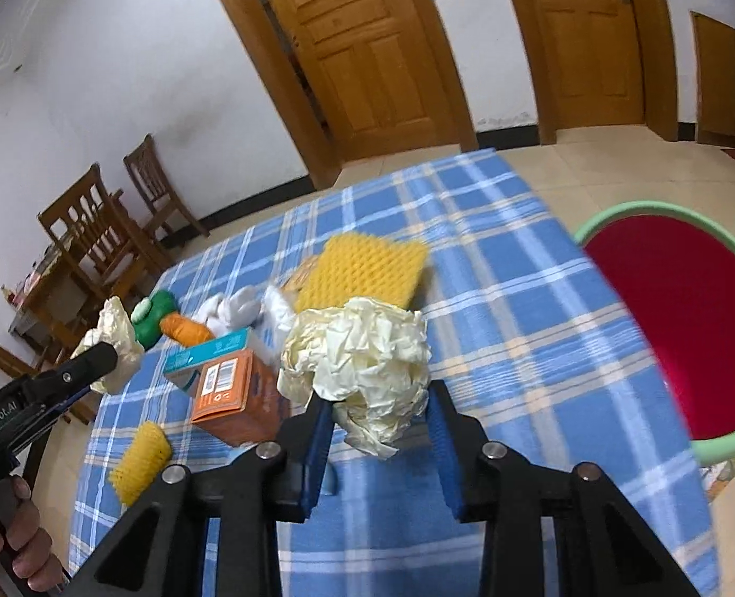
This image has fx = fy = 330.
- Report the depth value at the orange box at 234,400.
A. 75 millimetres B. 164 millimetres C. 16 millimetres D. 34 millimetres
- B. 164 millimetres
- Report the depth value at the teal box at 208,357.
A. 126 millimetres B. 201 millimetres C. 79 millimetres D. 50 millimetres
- B. 201 millimetres
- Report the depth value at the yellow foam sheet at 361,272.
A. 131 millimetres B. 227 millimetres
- B. 227 millimetres
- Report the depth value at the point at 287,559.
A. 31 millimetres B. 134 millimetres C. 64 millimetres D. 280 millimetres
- B. 134 millimetres
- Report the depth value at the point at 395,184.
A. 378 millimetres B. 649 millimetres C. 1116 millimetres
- A. 378 millimetres
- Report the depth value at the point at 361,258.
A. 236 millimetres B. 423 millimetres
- A. 236 millimetres
